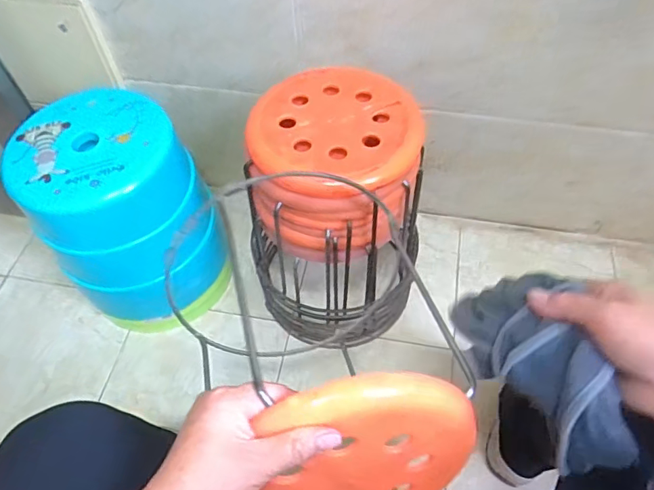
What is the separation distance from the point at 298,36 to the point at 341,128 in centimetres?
23.6

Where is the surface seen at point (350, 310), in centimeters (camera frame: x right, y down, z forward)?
(3.8, 10.8, 81.4)

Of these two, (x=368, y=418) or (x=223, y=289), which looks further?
(x=223, y=289)

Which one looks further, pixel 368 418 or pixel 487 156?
pixel 487 156

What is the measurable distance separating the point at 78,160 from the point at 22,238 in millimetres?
477

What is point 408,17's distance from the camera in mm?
739

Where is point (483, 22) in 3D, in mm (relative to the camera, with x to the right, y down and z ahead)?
(226, -321, 716)

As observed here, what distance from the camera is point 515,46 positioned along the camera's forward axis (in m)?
0.728

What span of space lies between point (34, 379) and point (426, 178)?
0.815 m

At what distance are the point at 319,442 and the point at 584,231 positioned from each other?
882 mm

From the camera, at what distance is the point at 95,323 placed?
0.963 metres

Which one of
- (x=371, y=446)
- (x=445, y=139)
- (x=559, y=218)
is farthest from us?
(x=559, y=218)

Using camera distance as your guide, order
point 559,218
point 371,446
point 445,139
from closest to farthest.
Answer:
point 371,446, point 445,139, point 559,218

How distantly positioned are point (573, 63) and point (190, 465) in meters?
0.721

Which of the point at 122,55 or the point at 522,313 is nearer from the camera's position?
the point at 522,313

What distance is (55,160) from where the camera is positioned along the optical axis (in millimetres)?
712

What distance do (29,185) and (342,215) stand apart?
1.440 ft

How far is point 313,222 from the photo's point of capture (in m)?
0.653

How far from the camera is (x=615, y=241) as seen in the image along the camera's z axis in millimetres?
1018

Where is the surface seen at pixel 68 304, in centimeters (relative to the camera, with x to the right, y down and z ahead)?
(-51.6, 11.9, 99.0)

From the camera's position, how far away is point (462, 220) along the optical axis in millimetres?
1058

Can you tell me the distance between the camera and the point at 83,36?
87.8cm

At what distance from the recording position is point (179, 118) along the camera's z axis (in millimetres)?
992
